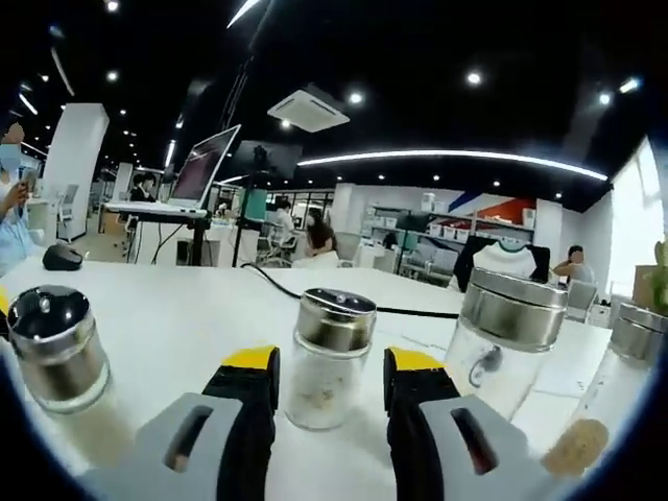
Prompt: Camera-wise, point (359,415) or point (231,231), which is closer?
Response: point (359,415)

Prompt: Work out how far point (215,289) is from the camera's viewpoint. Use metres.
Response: 0.32 meters

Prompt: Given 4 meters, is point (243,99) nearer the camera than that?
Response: yes

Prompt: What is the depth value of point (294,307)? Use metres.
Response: 0.33 meters

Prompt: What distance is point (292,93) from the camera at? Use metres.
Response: 2.17 meters

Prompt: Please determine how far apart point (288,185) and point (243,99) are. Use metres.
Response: 2.98 meters

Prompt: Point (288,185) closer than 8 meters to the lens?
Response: yes

